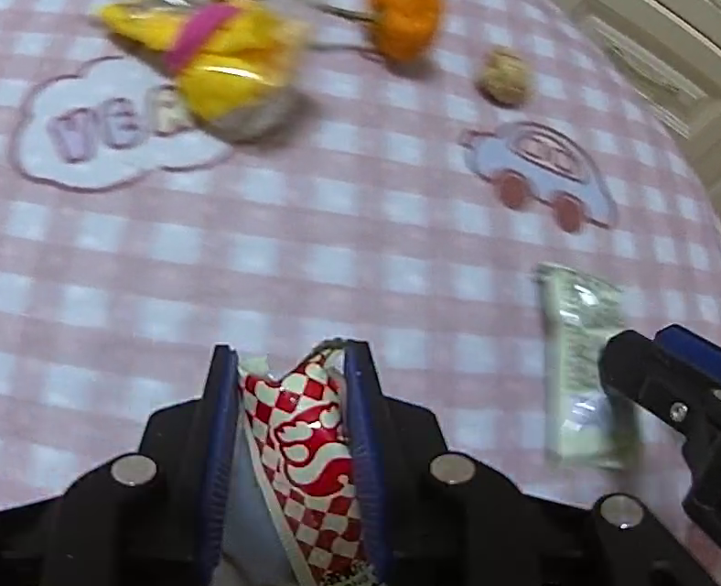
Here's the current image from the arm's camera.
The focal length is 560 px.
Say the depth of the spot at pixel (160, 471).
Approximately 3.1in.
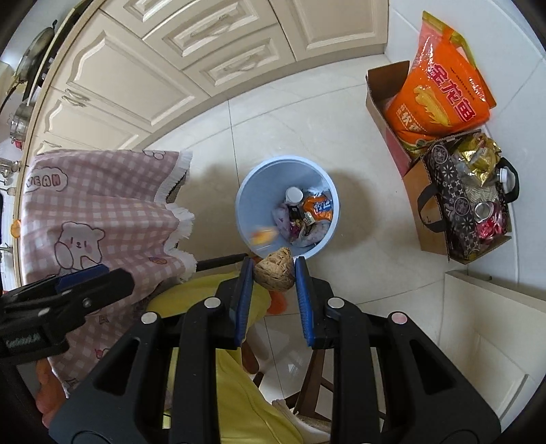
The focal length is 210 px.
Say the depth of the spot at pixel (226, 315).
Approximately 2.9in.
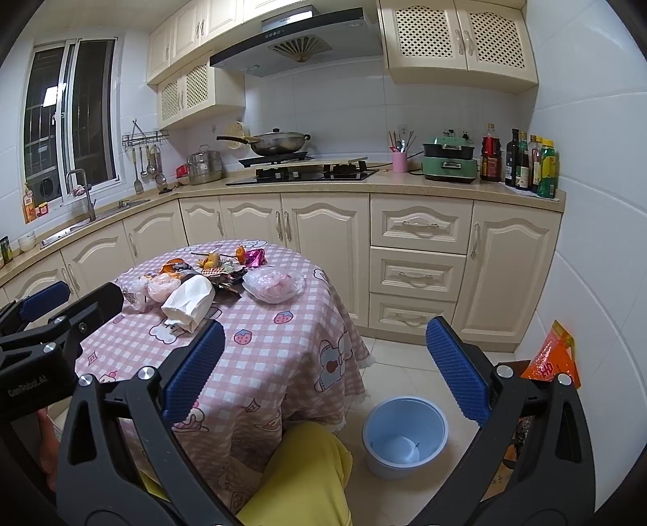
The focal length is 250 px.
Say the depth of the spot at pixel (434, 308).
Approximately 39.7in.
